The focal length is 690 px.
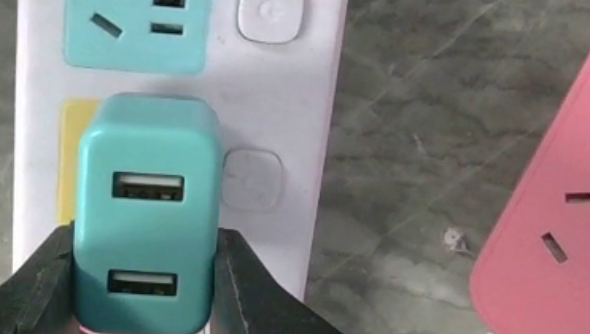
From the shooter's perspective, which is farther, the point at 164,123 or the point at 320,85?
the point at 320,85

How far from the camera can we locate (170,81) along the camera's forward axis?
160mm

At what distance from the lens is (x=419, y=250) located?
8.61 inches

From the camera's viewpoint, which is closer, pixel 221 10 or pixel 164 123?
pixel 164 123

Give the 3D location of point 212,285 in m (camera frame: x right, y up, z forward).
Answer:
(-0.016, -0.023, 0.133)

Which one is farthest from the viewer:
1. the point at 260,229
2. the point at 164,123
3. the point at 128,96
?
the point at 260,229

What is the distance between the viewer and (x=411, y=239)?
0.219m

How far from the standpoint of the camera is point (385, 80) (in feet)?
0.717

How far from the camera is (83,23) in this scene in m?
0.155

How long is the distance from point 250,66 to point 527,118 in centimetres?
8.9

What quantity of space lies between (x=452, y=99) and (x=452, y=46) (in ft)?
0.051

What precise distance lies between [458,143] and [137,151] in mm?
117

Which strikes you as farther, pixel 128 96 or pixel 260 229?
pixel 260 229

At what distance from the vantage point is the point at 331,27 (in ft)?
0.531

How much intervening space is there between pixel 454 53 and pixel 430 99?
0.015m

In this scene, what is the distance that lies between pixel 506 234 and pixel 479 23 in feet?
0.212

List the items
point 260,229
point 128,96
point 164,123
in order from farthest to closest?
point 260,229
point 128,96
point 164,123

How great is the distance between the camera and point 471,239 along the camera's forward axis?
21.4cm

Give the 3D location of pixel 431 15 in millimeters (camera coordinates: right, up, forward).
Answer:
(39, 45, 213)

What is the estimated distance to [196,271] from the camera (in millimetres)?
130

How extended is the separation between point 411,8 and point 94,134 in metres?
0.123

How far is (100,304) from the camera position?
0.420 ft

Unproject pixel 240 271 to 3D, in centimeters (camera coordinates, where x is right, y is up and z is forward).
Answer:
(-0.9, -1.7, 11.5)
